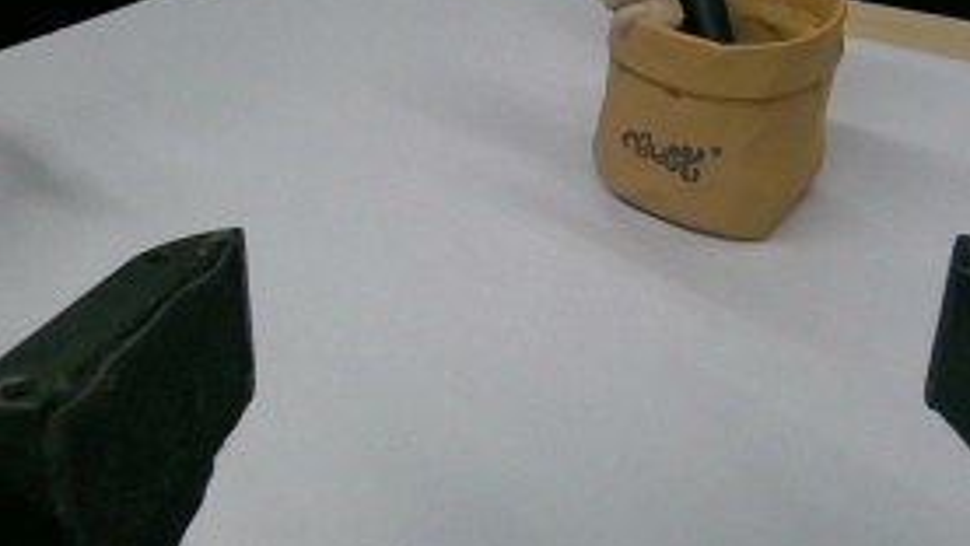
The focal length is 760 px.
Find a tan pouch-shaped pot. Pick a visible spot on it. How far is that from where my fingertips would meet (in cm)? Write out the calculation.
Where the fingertips would meet: at (574, 247), depth ≈ 11.2 cm
Tan pouch-shaped pot: at (709, 141), depth ≈ 25.2 cm
Forward = object depth - fingertip depth = 25.2 - 11.2 = 14.0 cm
Right of the fingertips ≈ 5.6 cm
Down from the fingertips ≈ -2.7 cm
Straight-line distance = sqrt(forward^2 + right^2 + down^2) = sqrt(14.0^2 + 5.6^2 + (-2.7)^2) = 15.3 cm
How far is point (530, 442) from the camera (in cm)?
21.4
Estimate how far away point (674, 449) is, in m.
0.207
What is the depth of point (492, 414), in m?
0.224
